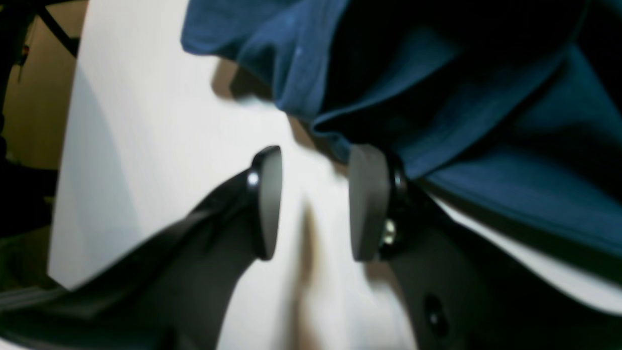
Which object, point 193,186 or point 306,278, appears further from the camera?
point 193,186

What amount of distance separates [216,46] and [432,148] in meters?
0.115

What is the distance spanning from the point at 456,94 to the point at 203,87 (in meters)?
0.159

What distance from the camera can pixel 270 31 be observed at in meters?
0.125

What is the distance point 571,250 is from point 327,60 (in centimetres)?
11.7

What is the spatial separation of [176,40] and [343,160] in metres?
0.165

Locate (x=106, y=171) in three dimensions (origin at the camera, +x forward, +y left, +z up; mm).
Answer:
(237, 175, 2)

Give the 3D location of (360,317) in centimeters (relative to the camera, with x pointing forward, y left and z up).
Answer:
(12.9, -2.4, -6.8)

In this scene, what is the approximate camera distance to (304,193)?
0.149 metres

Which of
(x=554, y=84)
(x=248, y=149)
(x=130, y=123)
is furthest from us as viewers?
(x=130, y=123)

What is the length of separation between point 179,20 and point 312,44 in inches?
5.97

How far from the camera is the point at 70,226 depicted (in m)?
0.257

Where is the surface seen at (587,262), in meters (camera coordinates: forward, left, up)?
(0.094, -0.101, -0.032)

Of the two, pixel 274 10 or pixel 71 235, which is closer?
pixel 274 10

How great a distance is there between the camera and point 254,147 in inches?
6.57

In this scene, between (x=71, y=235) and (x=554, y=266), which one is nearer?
(x=554, y=266)

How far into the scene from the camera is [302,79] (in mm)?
117

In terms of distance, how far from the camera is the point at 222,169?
17.7 centimetres

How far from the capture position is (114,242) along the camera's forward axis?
0.223m

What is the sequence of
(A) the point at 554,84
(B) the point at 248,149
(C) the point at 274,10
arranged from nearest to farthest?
(A) the point at 554,84 < (C) the point at 274,10 < (B) the point at 248,149

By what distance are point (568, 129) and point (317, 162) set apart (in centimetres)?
10.4

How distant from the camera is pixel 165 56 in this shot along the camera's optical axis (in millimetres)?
212

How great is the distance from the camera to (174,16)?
0.211m
